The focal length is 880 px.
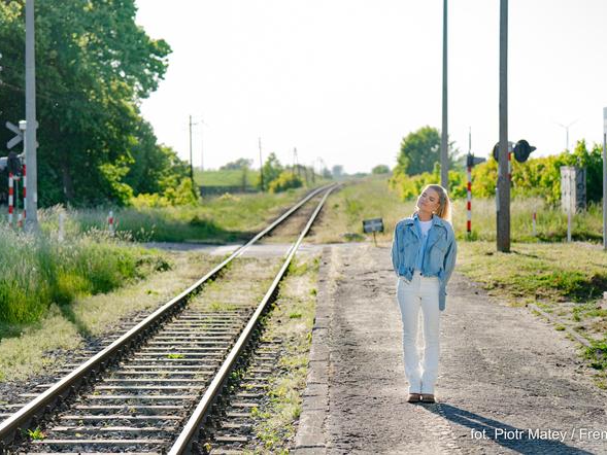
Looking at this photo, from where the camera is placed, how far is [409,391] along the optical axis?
713 cm

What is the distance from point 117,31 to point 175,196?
63.4 ft

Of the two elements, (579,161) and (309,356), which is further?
(579,161)

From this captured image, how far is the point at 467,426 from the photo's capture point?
21.0ft

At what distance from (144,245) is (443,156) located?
9.03 metres

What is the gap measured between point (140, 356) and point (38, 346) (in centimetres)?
135

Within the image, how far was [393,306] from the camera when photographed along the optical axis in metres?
13.1

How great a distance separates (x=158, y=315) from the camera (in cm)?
1217

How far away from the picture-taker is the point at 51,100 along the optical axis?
35.2 m

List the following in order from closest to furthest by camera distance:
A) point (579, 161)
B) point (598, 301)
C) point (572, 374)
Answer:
point (572, 374), point (598, 301), point (579, 161)

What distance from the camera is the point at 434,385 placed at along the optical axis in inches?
285

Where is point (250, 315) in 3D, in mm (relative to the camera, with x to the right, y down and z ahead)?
(-754, 1264, 12686)

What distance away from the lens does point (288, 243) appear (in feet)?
90.7

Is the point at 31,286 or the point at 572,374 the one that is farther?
the point at 31,286

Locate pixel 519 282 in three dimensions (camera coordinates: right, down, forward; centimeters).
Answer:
(357, 91, 1451)

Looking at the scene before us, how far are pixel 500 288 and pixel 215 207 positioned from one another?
1456 inches

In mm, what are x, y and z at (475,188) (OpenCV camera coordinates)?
(7332, -1646, 37506)

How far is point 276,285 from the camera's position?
51.1 feet

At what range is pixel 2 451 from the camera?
6.28 metres

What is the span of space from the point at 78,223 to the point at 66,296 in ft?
30.3

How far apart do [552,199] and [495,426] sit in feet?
80.8

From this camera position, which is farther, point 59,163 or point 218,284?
point 59,163

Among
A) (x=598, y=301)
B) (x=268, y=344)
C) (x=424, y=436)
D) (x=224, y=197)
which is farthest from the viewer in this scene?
(x=224, y=197)
